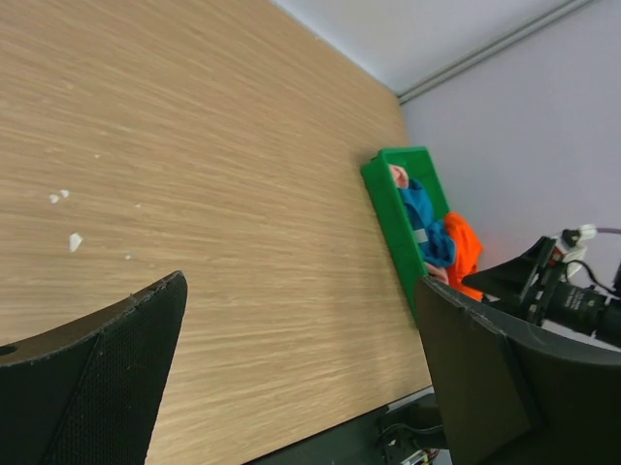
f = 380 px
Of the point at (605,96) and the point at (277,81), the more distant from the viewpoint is the point at (605,96).
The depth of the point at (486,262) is 86.5 centimeters.
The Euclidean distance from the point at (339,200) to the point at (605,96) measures 58.9 centimeters.
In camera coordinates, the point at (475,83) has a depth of 92.6 centimeters.
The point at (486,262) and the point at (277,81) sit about 60.3 centimeters from each other.
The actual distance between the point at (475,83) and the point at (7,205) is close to 96.4 centimeters.
